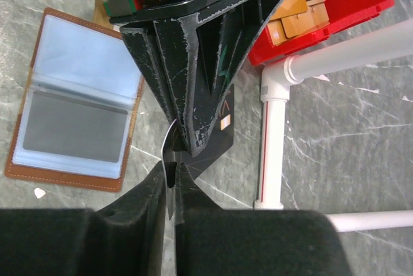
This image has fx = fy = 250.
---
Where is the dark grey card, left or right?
left
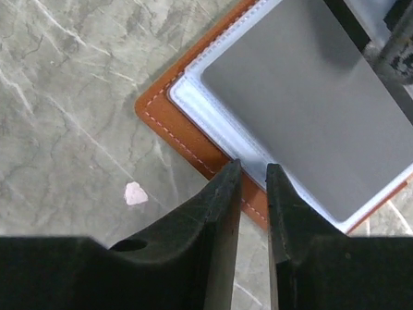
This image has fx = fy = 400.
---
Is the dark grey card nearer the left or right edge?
right
